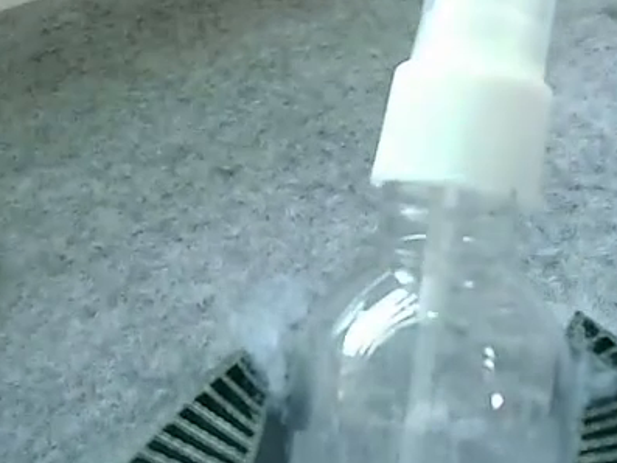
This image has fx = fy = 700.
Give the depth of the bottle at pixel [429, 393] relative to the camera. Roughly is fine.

4 in

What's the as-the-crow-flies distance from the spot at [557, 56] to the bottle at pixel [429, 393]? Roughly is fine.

12 in

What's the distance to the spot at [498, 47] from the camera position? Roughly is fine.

4 in

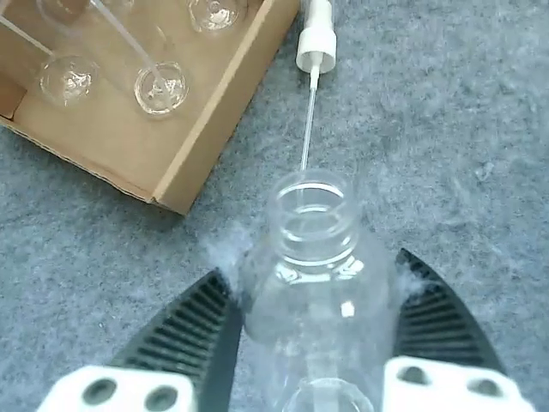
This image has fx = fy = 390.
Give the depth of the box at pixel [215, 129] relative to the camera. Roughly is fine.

8 in

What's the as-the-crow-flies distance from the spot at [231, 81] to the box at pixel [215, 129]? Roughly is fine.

1 in

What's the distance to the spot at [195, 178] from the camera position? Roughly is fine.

8 in

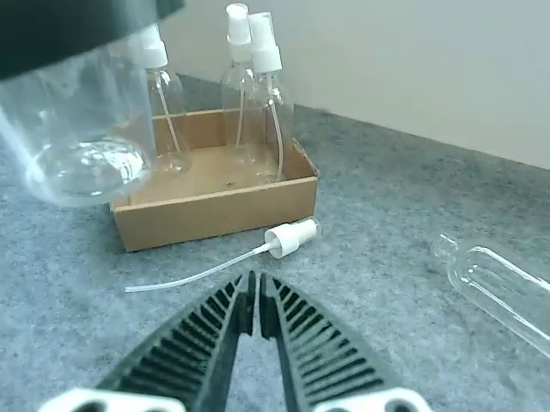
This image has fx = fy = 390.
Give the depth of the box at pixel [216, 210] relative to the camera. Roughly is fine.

11 in

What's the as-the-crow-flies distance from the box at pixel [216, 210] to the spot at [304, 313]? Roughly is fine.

8 in

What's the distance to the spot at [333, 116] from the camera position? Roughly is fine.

19 in

